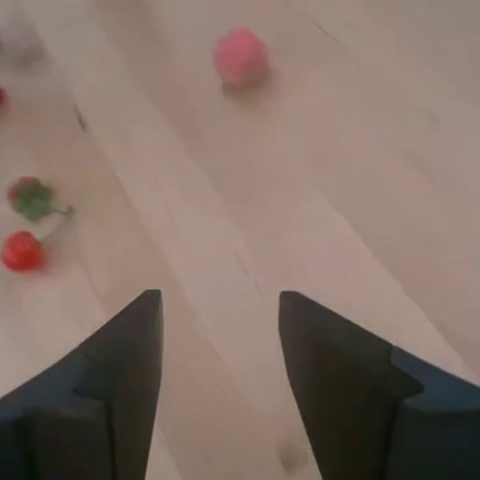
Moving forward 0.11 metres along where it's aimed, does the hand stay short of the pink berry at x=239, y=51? Yes.
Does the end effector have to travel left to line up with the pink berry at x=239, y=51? No.
